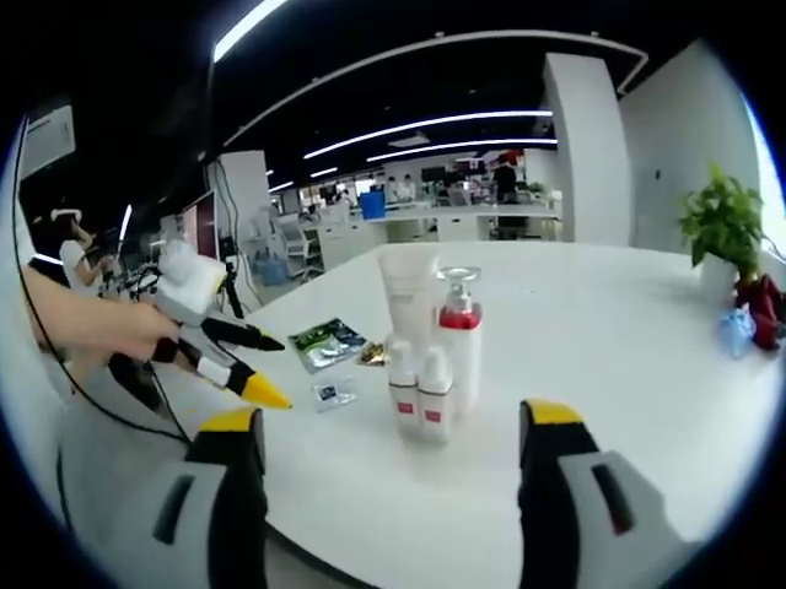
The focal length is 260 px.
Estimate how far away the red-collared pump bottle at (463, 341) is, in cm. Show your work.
Physical size ≈ 4.3 cm
Edge pixels: (437, 341), (482, 341)
Size in the image = 482 − 437 = 45 px
Depth = focal length × physical size / size in the image = 260 × 4.3 / 45 = 24.8 cm
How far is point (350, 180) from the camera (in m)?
5.166
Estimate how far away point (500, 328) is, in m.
0.425
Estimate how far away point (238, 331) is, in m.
0.274
